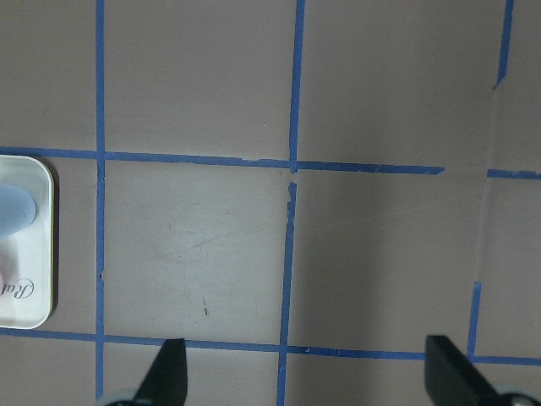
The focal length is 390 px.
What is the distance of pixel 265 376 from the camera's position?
0.516 meters

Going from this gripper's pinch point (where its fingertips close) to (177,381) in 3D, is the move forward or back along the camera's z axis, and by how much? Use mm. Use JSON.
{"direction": "back", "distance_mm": 28}

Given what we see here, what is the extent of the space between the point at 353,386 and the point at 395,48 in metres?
0.430

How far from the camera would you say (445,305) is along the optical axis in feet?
1.639

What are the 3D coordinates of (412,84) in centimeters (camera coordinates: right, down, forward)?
(16.7, -14.5, 47.0)

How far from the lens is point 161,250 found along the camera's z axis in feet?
1.643

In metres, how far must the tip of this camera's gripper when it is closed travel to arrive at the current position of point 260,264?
0.341

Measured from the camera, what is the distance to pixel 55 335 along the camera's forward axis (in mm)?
517

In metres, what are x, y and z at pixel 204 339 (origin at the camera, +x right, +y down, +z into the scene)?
(-0.090, 0.176, 0.513)

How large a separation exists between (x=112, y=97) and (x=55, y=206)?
0.157 meters

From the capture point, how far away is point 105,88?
1.574ft

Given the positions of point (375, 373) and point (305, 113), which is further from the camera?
point (375, 373)

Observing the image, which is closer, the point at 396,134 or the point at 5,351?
the point at 396,134

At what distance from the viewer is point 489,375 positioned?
1.669 feet

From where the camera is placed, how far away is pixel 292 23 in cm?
46.6

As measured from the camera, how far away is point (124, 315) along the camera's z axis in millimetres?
512

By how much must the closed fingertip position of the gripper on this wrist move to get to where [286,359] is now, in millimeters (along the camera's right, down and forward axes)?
(6, 145, 352)

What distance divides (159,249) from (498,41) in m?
0.484

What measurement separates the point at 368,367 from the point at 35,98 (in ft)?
1.778

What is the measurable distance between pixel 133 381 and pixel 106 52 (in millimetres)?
423

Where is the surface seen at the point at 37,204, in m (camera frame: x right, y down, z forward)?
(-0.297, 0.000, 0.494)

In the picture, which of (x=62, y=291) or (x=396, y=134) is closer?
(x=396, y=134)

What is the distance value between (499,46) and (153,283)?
514mm

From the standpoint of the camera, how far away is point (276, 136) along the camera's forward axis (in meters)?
0.481

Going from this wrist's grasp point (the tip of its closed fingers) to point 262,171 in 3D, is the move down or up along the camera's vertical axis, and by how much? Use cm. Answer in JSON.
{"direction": "up", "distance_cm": 9.9}
